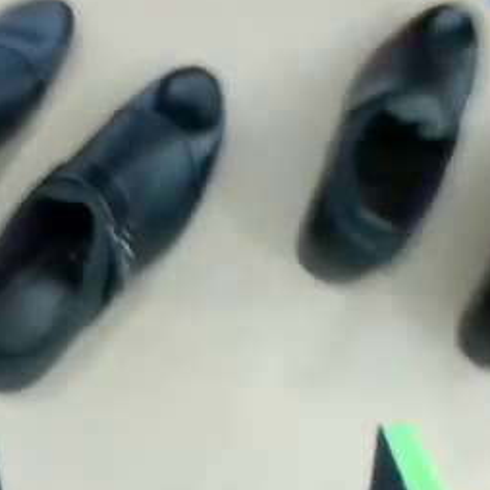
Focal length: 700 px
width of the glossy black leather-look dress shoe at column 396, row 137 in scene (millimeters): 77
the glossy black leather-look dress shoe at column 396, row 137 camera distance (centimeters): 45.2
